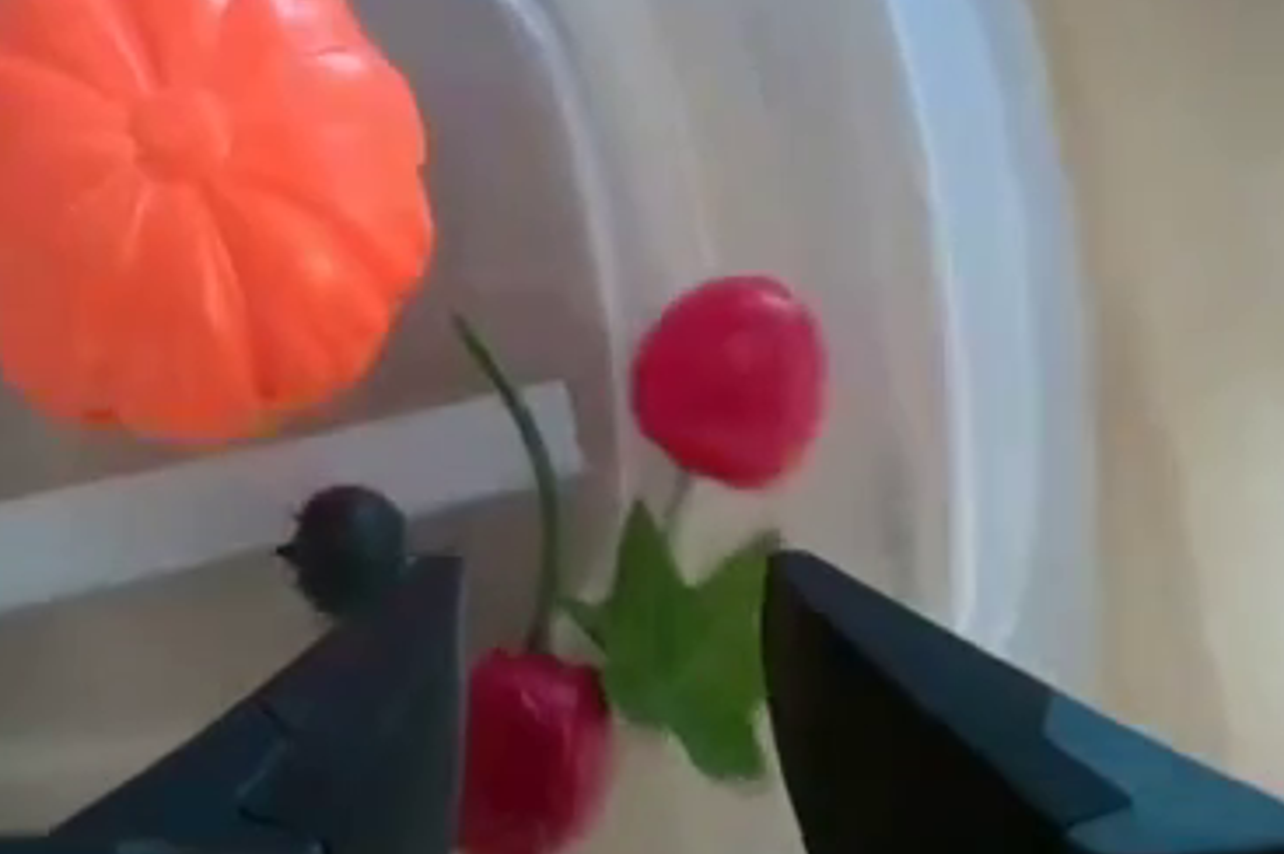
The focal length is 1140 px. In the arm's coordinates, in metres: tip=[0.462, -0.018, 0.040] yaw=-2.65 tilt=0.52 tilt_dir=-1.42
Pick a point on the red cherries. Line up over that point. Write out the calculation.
Red cherries: pixel (729, 376)
Where the gripper would land: (539, 588)
Offset right in the picture ~ 0.025 m
Offset up in the picture ~ 0.029 m
Picture right, in the arm's axes = (cos(yaw), sin(yaw)) = (cos(-2.65), sin(-2.65)) = (-0.882, -0.472)
Picture up, in the arm's axes = (-sin(yaw), cos(yaw)) = (0.472, -0.882)
Move = offset right * picture right + offset up * picture up = 0.025 * (-0.882, -0.472) + 0.029 * (0.472, -0.882) = (-0.008, -0.037) m
New position = tip + move = (0.462, -0.018) + (-0.008, -0.037) = (0.454, -0.055) m
Distance to move = sqrt((-0.008)**2 + (-0.037)**2) = 0.038 m
Lined up before the move (within 0.02 m)? 0.038 >= 0.02, so no
